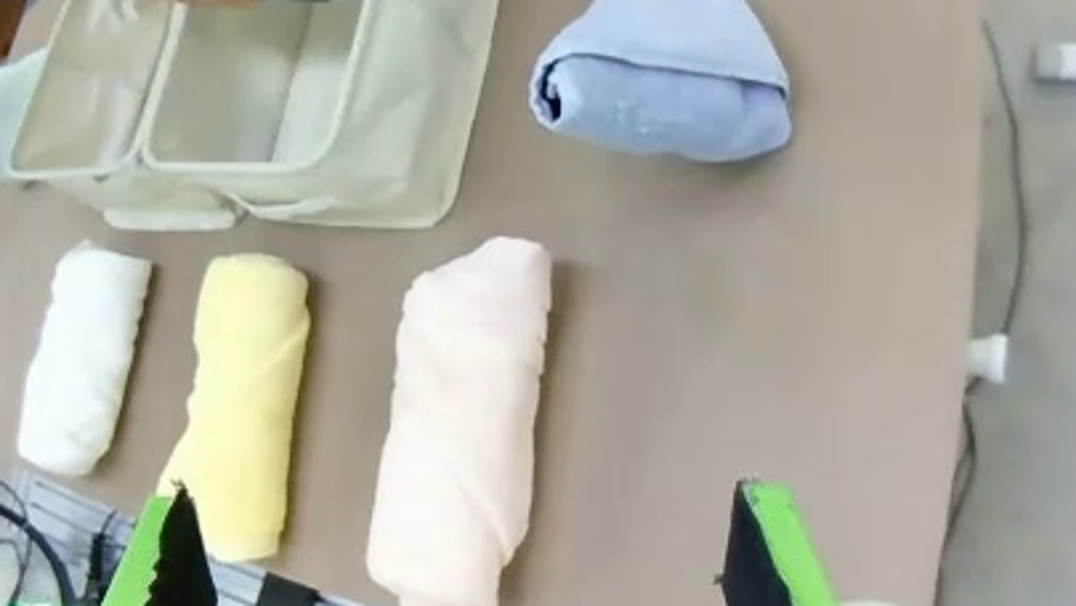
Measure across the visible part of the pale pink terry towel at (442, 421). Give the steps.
Actual size ~ 8.9 cm
Opposite edges: (391, 414), (531, 434)
Apparent size = sqrt((531 - 391)**2 + (434 - 414)**2) = 141 px
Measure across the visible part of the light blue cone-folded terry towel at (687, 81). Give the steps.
Actual size ~ 14.0 cm
Opposite edges: (590, 8), (774, 148)
Apparent size = sqrt((774 - 590)**2 + (148 - 8)**2) = 231 px
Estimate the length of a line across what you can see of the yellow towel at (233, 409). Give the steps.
Actual size ~ 23.0 cm
Opposite edges: (216, 556), (252, 255)
Apparent size = sqrt((252 - 216)**2 + (556 - 255)**2) = 303 px
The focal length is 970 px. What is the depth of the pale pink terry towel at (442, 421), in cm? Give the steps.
Depth = focal length * actual size / apparent size = 970 * 8.9 / 141 = 61.2 cm
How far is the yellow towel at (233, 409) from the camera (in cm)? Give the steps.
Depth = focal length * actual size / apparent size = 970 * 23.0 / 303 = 73.6 cm
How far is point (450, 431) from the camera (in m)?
0.580
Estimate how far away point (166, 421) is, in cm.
82.6
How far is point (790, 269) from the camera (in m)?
0.568
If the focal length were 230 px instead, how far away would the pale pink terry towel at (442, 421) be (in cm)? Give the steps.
Depth = focal length * actual size / apparent size = 230 * 8.9 / 141 = 14.5 cm
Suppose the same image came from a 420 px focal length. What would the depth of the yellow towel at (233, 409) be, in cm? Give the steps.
Depth = focal length * actual size / apparent size = 420 * 23.0 / 303 = 31.9 cm
